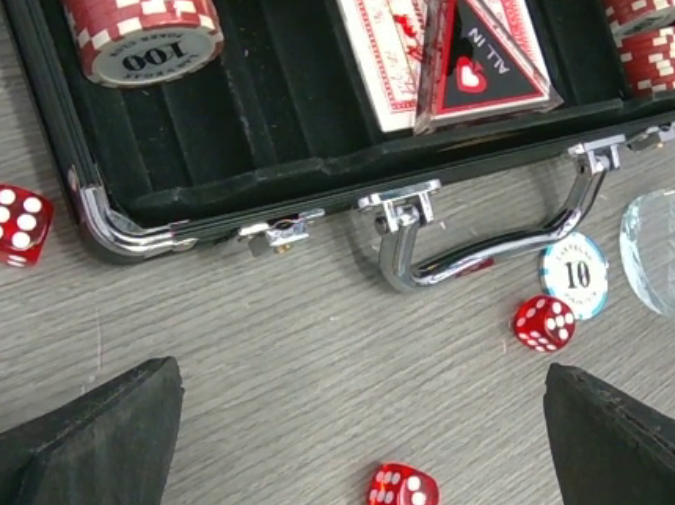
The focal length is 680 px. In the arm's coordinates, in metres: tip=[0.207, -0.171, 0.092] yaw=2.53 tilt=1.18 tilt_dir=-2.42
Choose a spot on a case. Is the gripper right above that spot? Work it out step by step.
Case: at (231, 152)
Spot straight below the gripper: (234, 401)
Gap right in the image: about -0.010 m
Gap up in the image: about 0.076 m
Image right, in the arm's axes = (cos(yaw), sin(yaw)) = (cos(2.53), sin(2.53)) = (-0.819, 0.574)
Image up, in the arm's axes = (-sin(yaw), cos(yaw)) = (-0.574, -0.819)
Move = gap right * image right + gap up * image up = -0.010 * (-0.819, 0.574) + 0.076 * (-0.574, -0.819) = (-0.035, -0.068) m
Target = tip + move = (0.207, -0.171) + (-0.035, -0.068) = (0.172, -0.239) m
Distance to move = sqrt((-0.035)^2 + (-0.068)^2) = 0.076 m
Lined up (within 0.02 m)? 0.076 >= 0.02, so no
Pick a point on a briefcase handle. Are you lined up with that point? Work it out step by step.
Briefcase handle: at (402, 204)
Spot straight below the gripper: (234, 401)
Gap right in the image: about 0.044 m
Gap up in the image: about 0.064 m
Image right, in the arm's axes = (cos(yaw), sin(yaw)) = (cos(2.53), sin(2.53)) = (-0.819, 0.574)
Image up, in the arm's axes = (-sin(yaw), cos(yaw)) = (-0.574, -0.819)
Move = gap right * image right + gap up * image up = 0.044 * (-0.819, 0.574) + 0.064 * (-0.574, -0.819) = (-0.073, -0.027) m
Target = tip + move = (0.207, -0.171) + (-0.073, -0.027) = (0.134, -0.198) m
Distance to move = sqrt((-0.073)^2 + (-0.027)^2) = 0.078 m
Lined up (within 0.02 m)? 0.078 >= 0.02, so no
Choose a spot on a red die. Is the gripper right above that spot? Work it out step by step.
Red die: at (13, 212)
Spot straight below the gripper: (234, 401)
Gap right in the image: about -0.069 m
Gap up in the image: about 0.044 m
Image right, in the arm's axes = (cos(yaw), sin(yaw)) = (cos(2.53), sin(2.53)) = (-0.819, 0.574)
Image up, in the arm's axes = (-sin(yaw), cos(yaw)) = (-0.574, -0.819)
Move = gap right * image right + gap up * image up = -0.069 * (-0.819, 0.574) + 0.044 * (-0.574, -0.819) = (0.031, -0.076) m
Target = tip + move = (0.207, -0.171) + (0.031, -0.076) = (0.238, -0.247) m
Distance to move = sqrt(0.031^2 + (-0.076)^2) = 0.082 m
Lined up (within 0.02 m)? 0.082 >= 0.02, so no
